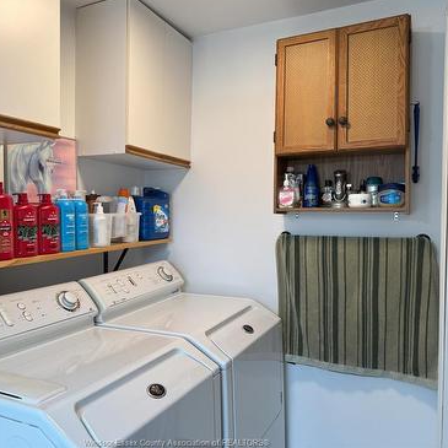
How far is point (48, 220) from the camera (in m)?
1.768
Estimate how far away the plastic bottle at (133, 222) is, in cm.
231.4
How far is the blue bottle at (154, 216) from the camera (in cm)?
252.3
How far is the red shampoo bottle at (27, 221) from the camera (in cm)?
165.9
